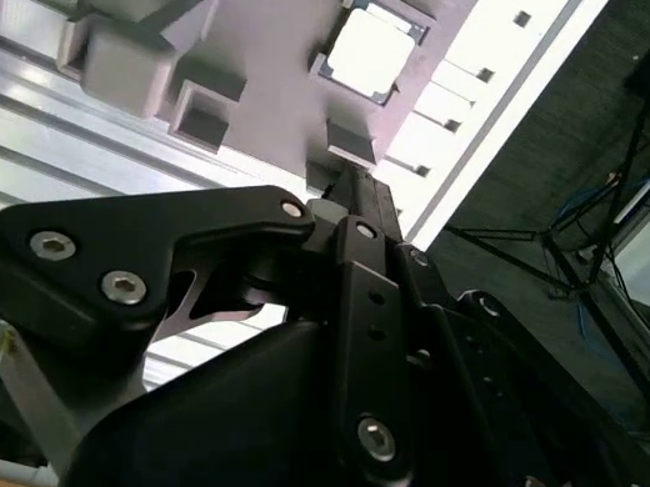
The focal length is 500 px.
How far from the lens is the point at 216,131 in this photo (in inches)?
12.61

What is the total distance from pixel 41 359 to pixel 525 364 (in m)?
0.091

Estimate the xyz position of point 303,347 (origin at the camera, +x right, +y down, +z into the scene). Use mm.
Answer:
(-4, 18, 86)

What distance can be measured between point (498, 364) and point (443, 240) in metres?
1.338

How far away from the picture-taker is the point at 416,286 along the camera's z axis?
0.115 meters

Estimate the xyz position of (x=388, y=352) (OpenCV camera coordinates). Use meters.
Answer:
(0.011, 0.018, 0.084)

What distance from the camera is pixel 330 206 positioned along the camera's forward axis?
0.140 metres

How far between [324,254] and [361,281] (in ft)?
0.056

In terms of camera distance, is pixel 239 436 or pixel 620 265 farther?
pixel 620 265

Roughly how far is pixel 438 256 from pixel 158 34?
1308 mm

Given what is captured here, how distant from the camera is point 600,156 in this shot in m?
1.272

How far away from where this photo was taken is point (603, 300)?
1.060 m

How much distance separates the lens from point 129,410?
64 mm

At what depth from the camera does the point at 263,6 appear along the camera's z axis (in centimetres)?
29.5

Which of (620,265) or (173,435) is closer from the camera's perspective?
(173,435)

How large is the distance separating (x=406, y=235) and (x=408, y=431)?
1.102 ft

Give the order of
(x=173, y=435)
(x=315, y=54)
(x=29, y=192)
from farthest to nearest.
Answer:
(x=29, y=192) > (x=315, y=54) > (x=173, y=435)

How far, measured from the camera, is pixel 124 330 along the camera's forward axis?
7.0 centimetres

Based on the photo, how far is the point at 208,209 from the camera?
0.331 ft

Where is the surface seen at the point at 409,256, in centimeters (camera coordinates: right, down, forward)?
(2.1, 0.3, 12.6)

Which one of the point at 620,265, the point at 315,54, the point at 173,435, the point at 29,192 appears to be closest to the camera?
the point at 173,435

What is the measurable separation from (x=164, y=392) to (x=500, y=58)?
32.0 centimetres

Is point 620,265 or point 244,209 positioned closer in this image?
point 244,209
